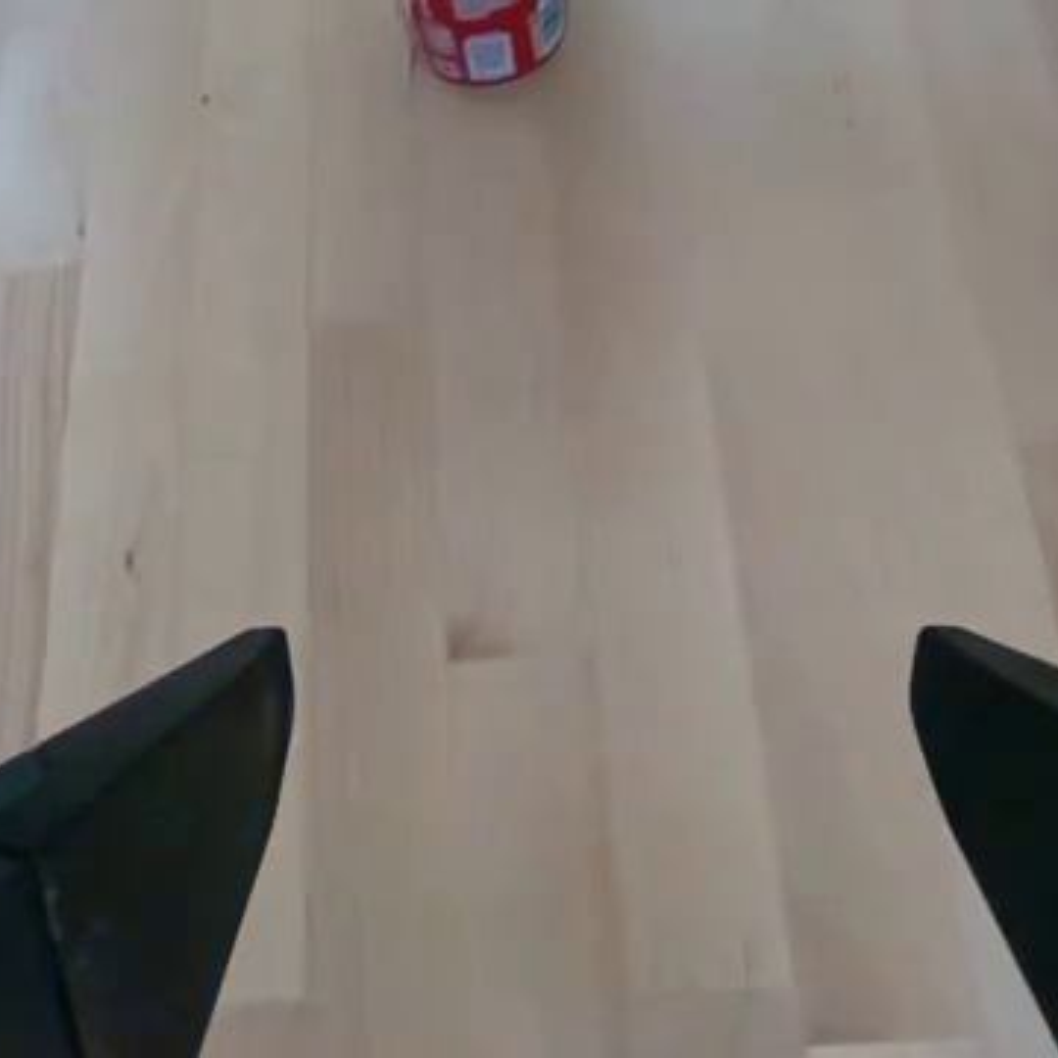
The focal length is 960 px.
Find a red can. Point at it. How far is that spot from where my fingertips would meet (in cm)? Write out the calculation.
Where the fingertips would meet: at (605, 694), depth ≈ 10.9 cm
Red can: at (489, 42), depth ≈ 35.9 cm
Forward = object depth - fingertip depth = 35.9 - 10.9 = 25.0 cm
Right of the fingertips ≈ -1.9 cm
Down from the fingertips ≈ -20.3 cm
Distance = √(forward² + right² + down²) = √(25.0² + (-1.9)² + (-20.3)²) = 32.3 cm
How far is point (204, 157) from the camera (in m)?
0.386
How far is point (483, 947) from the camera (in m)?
0.279
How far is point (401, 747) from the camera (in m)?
0.300
